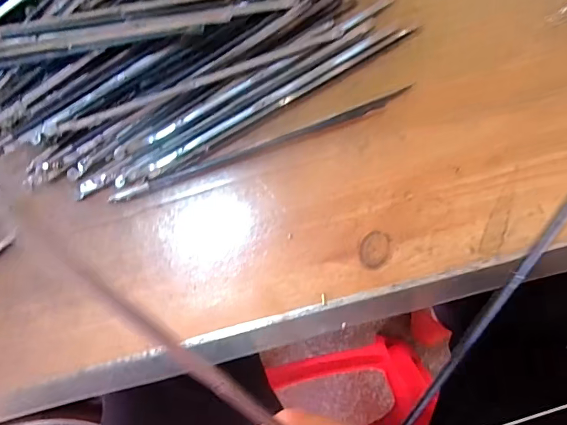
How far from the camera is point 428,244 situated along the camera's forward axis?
23.2 cm

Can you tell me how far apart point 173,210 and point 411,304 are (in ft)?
0.483

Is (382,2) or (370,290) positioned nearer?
(370,290)

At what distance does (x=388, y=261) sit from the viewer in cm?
23.3

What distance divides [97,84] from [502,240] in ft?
0.806

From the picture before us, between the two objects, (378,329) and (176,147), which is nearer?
(176,147)

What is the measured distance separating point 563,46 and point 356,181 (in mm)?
134

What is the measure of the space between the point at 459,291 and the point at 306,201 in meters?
0.097

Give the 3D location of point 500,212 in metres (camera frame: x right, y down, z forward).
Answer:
(0.118, 0.000, 0.232)

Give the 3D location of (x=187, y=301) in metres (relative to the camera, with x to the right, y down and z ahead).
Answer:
(-0.056, 0.052, 0.241)

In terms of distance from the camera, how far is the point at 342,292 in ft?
0.758

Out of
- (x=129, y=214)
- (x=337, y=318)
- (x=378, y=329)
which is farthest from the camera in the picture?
(x=378, y=329)

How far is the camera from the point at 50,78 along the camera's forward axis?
0.790 ft

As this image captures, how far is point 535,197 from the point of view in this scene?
23.1 cm

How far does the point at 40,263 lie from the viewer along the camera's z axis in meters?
0.252

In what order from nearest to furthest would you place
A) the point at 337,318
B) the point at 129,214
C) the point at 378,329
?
the point at 337,318
the point at 129,214
the point at 378,329

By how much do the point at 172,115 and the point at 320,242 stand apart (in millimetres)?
116

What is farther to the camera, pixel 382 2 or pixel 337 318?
pixel 382 2

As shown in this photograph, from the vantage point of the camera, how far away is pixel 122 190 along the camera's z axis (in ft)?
0.806

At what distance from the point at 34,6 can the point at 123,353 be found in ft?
0.679

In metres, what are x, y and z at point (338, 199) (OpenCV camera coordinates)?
(0.031, -0.007, 0.240)

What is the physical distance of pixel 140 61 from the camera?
0.245 meters

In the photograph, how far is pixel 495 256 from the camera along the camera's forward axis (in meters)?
0.227
